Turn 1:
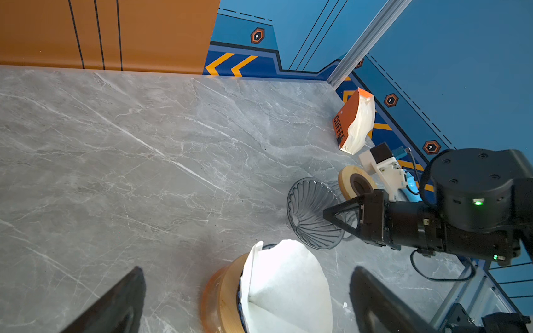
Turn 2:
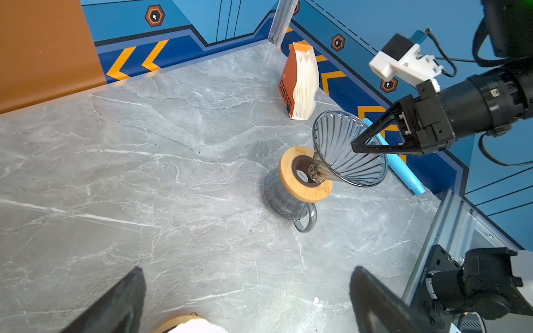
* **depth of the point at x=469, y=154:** 60.0 centimetres
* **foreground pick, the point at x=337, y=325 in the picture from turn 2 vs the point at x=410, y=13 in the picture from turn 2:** The point at x=337, y=325 in the picture from turn 2
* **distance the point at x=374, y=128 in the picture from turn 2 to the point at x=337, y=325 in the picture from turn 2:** 31.2 centimetres
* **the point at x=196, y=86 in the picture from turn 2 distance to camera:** 53.2 centimetres
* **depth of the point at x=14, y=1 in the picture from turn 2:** 28.0 centimetres
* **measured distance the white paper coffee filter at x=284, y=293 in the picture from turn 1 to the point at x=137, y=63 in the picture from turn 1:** 54.5 centimetres
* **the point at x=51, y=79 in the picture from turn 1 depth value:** 36.4 centimetres
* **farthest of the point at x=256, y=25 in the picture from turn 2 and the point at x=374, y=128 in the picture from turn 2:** The point at x=256, y=25 in the picture from turn 2
